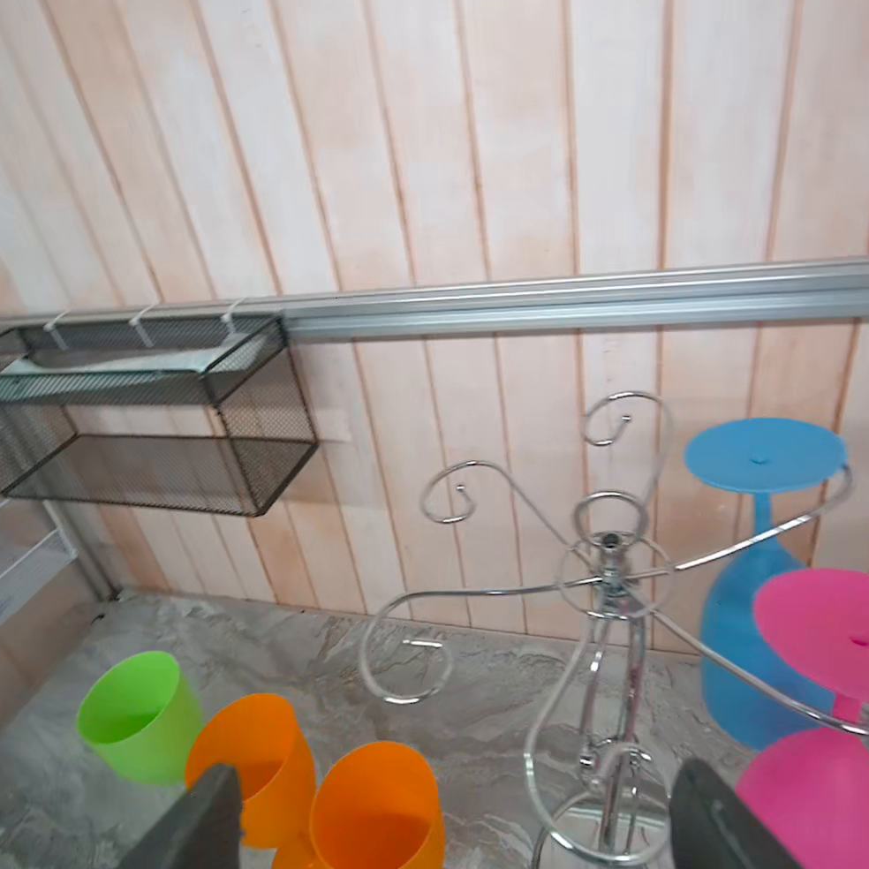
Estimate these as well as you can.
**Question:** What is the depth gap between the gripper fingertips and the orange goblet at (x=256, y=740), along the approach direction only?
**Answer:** 0.269 m

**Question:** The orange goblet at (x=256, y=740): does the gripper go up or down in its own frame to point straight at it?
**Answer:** Down

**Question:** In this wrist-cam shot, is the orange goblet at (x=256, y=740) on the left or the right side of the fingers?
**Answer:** Left

